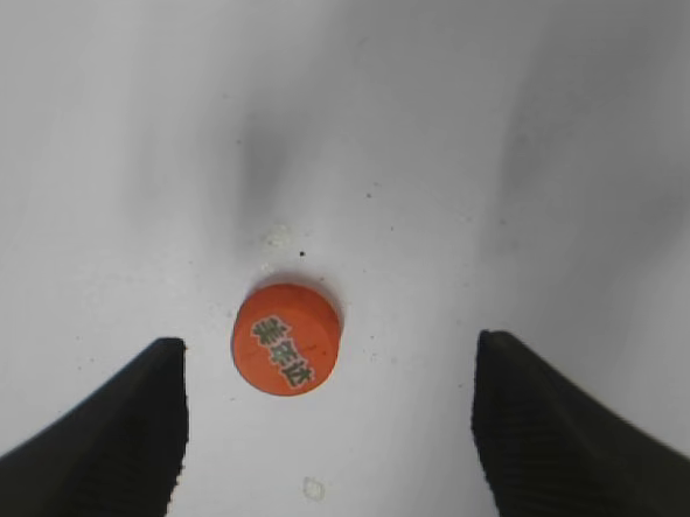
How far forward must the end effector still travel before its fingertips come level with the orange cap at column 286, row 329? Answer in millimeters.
21 mm
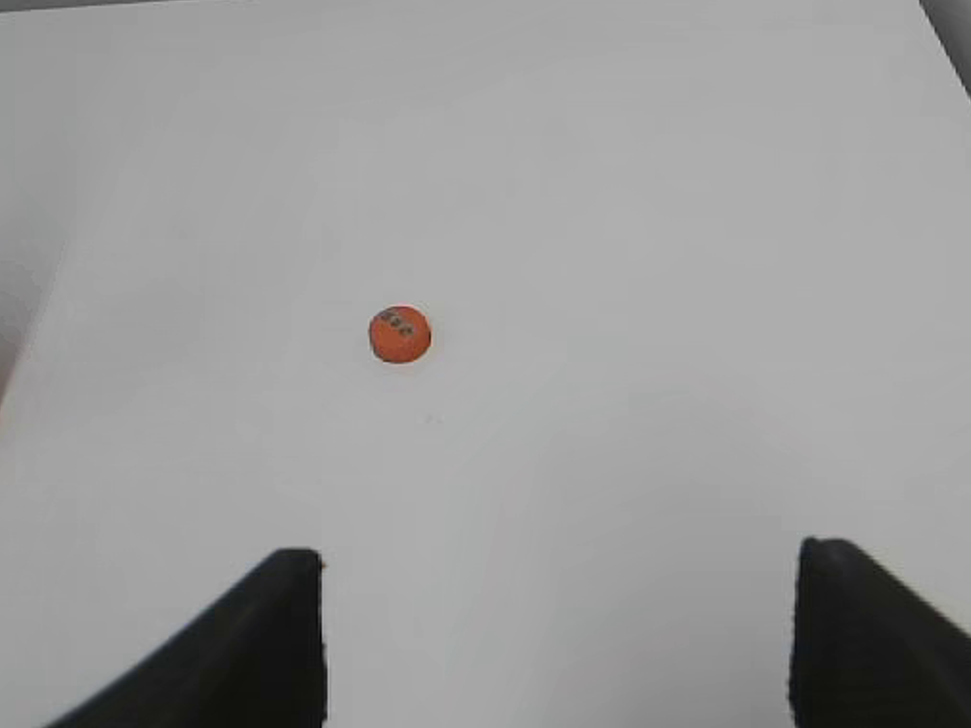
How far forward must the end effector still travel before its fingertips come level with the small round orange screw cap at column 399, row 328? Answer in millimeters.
345 mm
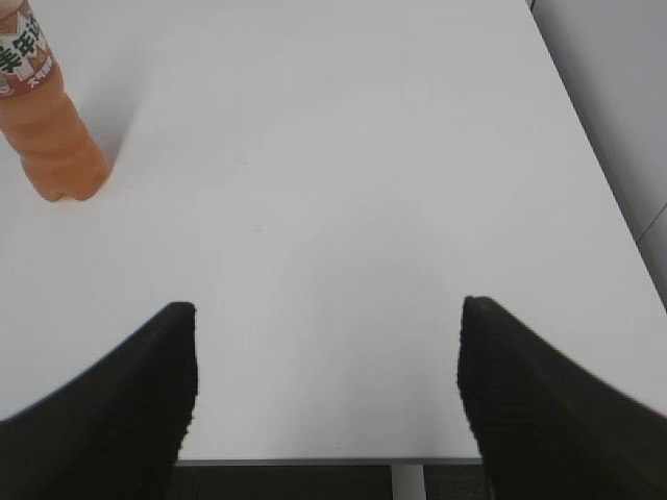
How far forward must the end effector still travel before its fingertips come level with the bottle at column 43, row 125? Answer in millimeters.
296 mm
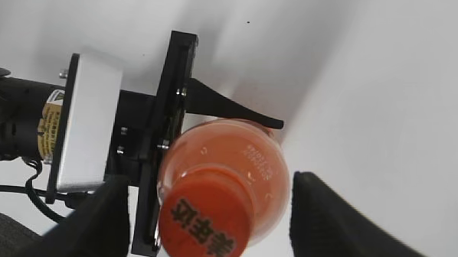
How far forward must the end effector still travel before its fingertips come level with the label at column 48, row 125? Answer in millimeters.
129 mm
